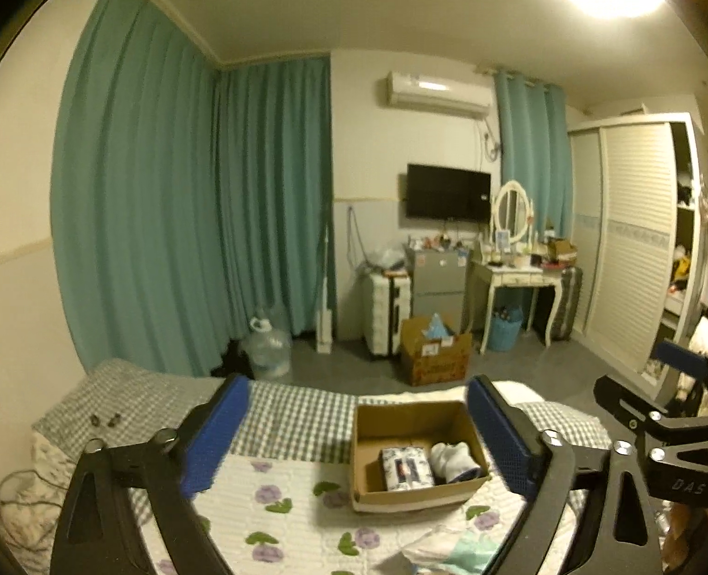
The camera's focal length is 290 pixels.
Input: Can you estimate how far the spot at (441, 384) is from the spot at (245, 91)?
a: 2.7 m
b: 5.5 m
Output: a
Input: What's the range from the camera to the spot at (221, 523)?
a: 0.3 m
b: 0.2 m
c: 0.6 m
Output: a
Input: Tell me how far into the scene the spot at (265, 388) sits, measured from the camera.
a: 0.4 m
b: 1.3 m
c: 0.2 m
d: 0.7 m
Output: d
